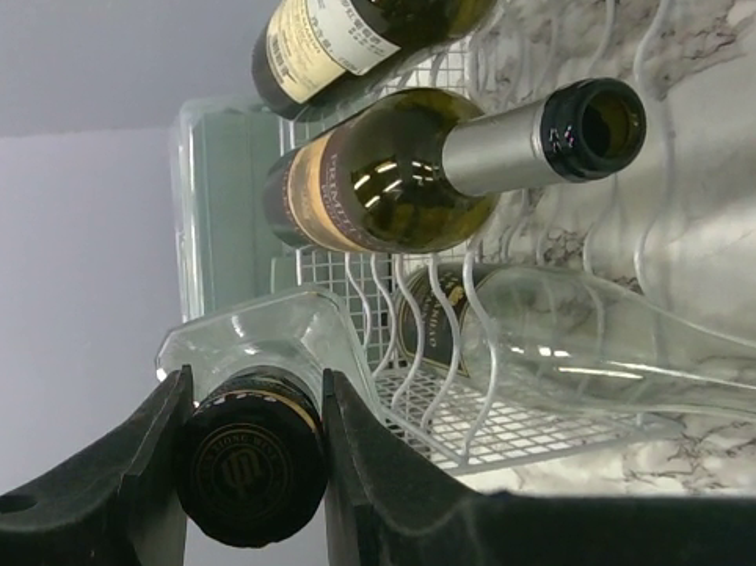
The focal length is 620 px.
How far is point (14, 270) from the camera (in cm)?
83.3
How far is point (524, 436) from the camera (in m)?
0.424
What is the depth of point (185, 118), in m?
0.610
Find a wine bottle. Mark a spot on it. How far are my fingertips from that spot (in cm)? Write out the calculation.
Where the fingertips would meet: at (262, 386), depth ≈ 14.9 cm
Wine bottle: at (405, 179), depth ≈ 24.8 cm
Ahead = object depth - fingertip depth = 24.8 - 14.9 = 9.9 cm
Right of the fingertips ≈ 5.3 cm
Down from the fingertips ≈ -7.0 cm
Straight-line distance = sqrt(ahead^2 + right^2 + down^2) = sqrt(9.9^2 + 5.3^2 + (-7.0)^2) = 13.2 cm
